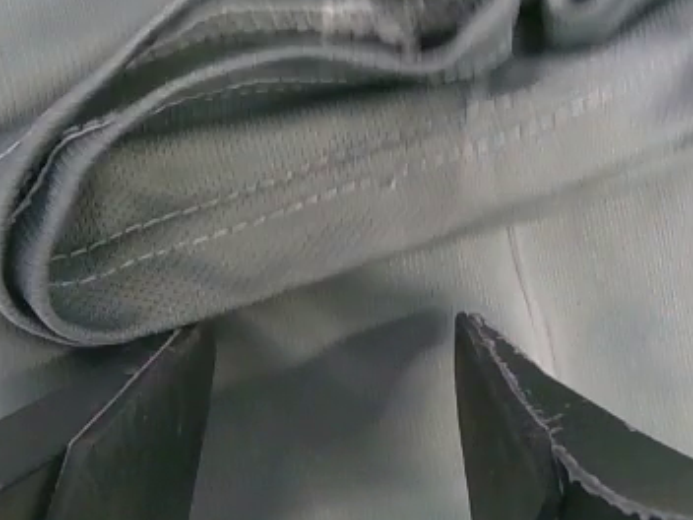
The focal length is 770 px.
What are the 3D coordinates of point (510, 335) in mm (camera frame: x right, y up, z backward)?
(39, -18, -181)

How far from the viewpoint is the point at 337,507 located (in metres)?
0.17

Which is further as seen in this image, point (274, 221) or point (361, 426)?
point (361, 426)

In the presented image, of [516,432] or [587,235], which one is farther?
[587,235]

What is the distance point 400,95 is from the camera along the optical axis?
13.7cm

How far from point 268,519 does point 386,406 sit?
3.4cm

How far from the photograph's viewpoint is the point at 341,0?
136 millimetres

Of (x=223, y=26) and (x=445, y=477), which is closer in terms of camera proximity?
(x=223, y=26)

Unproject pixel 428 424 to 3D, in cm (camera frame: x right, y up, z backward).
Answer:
(1.8, -3.7, -17.5)

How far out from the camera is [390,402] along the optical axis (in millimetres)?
170

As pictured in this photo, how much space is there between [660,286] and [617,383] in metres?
0.03

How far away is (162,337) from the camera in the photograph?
0.421 feet

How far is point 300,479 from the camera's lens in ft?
0.55

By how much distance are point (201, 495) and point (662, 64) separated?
12.5cm

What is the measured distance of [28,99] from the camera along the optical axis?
0.457 feet

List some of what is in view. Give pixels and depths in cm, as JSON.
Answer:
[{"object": "loose roll", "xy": [382, 117], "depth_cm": 13.6}]

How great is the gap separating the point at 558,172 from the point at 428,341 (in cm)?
4.9

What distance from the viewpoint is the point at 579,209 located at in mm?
184
